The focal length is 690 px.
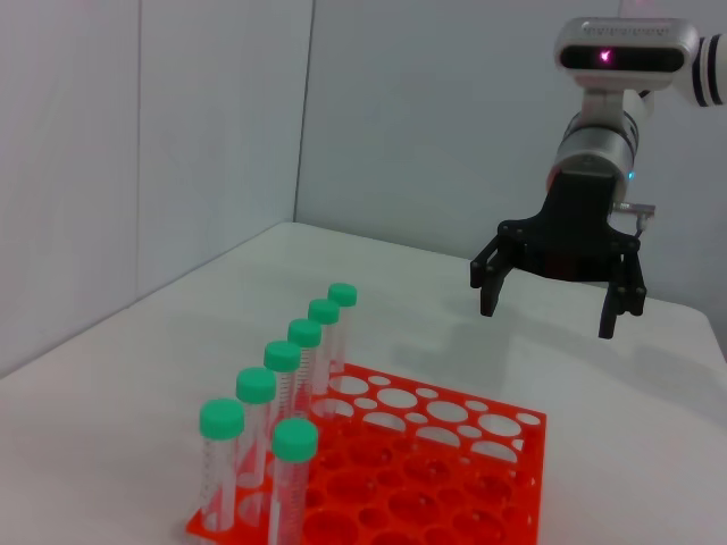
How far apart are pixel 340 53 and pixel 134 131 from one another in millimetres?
386

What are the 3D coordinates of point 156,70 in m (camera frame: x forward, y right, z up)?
(0.616, -0.176, 0.181)

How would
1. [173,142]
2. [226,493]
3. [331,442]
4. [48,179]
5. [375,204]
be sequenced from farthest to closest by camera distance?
[375,204]
[173,142]
[48,179]
[331,442]
[226,493]

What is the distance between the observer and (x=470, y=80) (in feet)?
2.874

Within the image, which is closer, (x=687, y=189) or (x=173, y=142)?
(x=173, y=142)

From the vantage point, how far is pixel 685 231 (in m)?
0.884

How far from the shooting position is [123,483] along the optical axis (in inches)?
17.45

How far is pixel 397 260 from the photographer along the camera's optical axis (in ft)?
3.005

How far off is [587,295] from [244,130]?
47.6cm

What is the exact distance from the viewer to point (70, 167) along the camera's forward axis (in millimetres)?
546

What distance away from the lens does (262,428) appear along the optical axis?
1.189ft

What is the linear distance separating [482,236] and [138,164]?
0.487m

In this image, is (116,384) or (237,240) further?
(237,240)

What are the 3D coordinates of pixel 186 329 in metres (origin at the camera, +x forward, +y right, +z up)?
(0.649, -0.158, -0.051)

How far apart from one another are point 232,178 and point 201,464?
1.370 ft

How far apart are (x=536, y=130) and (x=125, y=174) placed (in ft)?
1.675

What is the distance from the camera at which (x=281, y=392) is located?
0.396 meters

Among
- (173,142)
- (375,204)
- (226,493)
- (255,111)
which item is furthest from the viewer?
(375,204)

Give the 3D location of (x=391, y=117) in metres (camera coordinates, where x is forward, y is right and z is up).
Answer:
(0.922, 0.047, 0.211)

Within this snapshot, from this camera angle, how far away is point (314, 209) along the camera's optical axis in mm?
1003

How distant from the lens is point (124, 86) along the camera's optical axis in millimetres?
581

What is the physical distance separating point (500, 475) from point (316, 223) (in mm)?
640

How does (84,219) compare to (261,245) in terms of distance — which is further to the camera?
(261,245)
